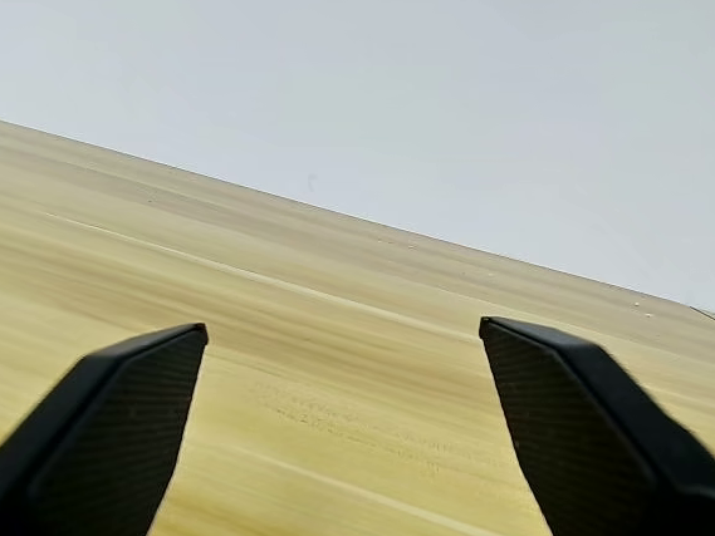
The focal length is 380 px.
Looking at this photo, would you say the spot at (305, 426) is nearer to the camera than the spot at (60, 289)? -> yes
